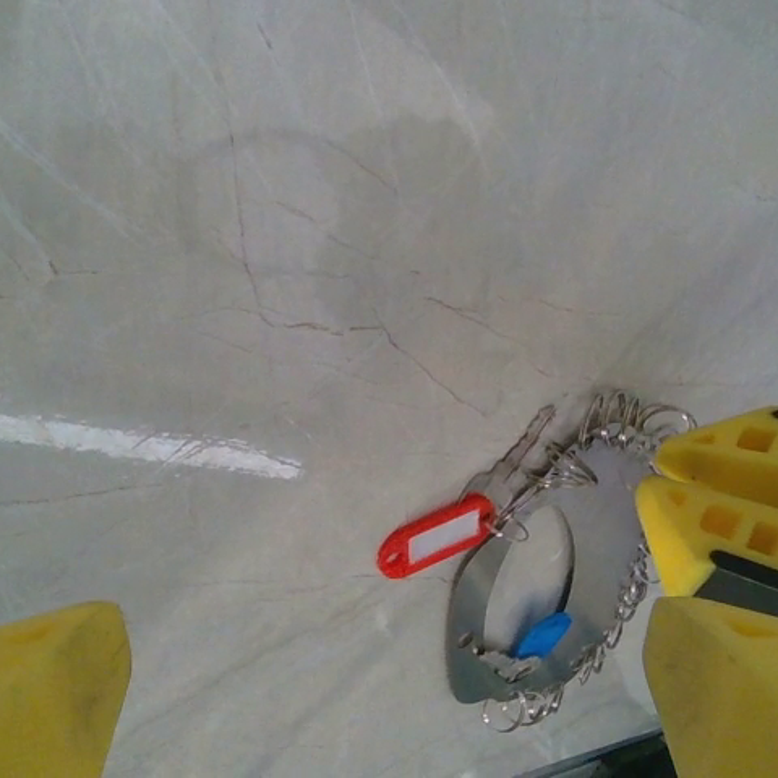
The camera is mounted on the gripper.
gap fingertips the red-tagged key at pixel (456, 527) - 5.6 in
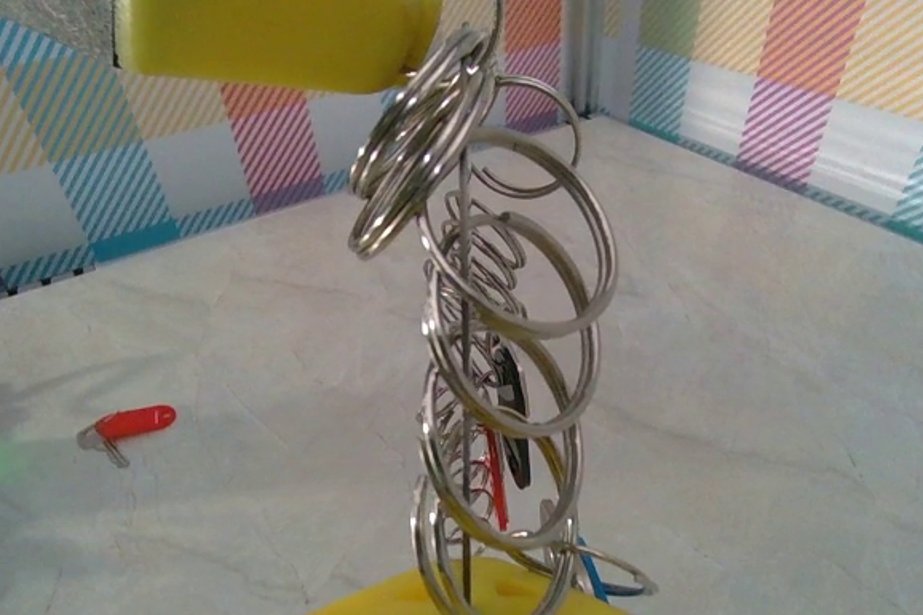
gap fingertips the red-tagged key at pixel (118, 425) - 15.1 in
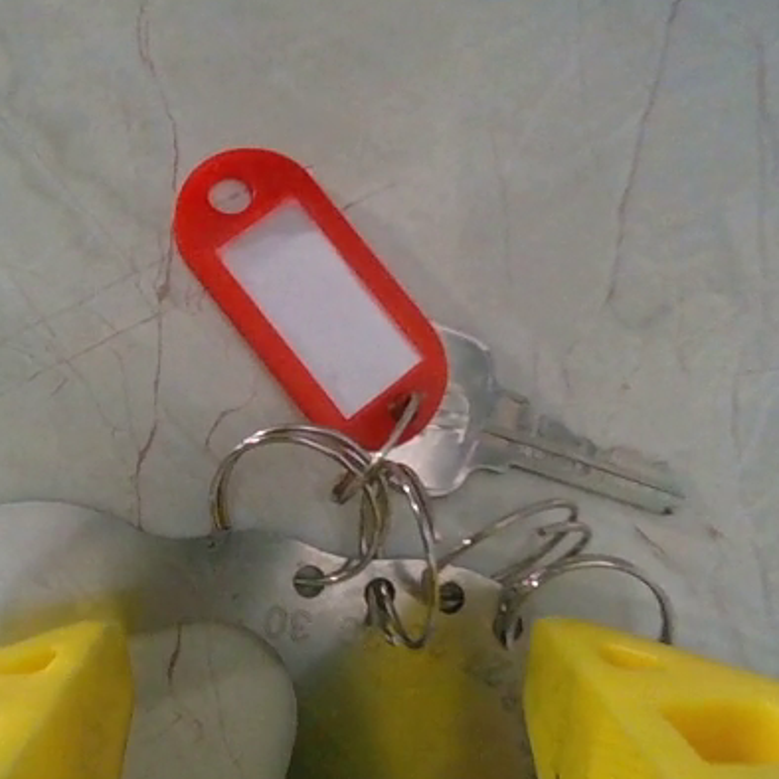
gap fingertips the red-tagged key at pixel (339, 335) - 1.7 in
